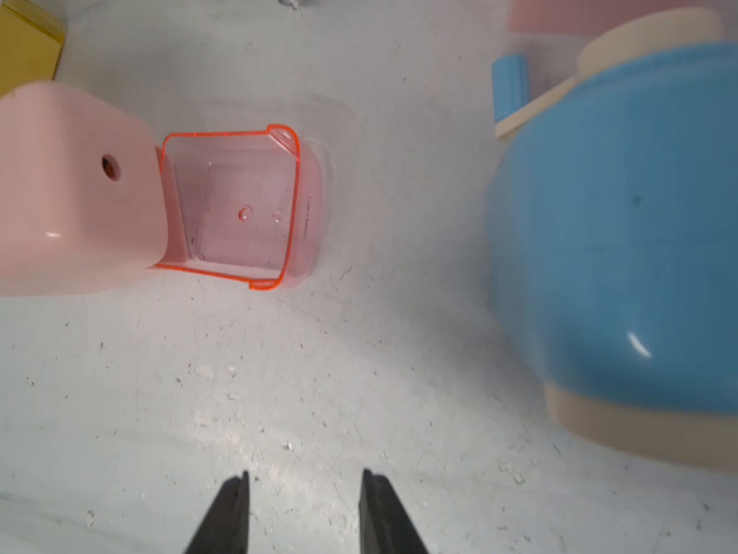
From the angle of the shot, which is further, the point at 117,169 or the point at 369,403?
the point at 369,403

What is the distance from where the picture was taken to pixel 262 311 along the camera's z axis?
0.178 m

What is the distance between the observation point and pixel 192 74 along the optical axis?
18.5 centimetres

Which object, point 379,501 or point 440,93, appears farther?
point 440,93

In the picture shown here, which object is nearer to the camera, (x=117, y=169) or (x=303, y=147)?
(x=117, y=169)

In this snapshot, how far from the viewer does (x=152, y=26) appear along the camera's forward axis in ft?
0.622

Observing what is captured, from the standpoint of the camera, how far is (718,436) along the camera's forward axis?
0.278 ft

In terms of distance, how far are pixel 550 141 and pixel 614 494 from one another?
0.406 ft

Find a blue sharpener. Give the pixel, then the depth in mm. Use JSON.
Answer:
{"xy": [686, 246], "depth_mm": 81}

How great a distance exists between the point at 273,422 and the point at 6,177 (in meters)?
0.126

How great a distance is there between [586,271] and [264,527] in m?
0.157

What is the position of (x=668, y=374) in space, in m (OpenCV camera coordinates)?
(0.051, 0.015, 0.083)

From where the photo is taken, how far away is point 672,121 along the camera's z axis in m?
0.081

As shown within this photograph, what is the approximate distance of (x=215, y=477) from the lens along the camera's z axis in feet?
0.590

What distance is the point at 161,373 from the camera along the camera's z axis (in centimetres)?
18.4

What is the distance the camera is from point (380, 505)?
85 mm

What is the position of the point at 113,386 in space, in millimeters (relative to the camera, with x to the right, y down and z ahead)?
(-122, 49, 188)

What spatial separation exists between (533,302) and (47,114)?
140 mm
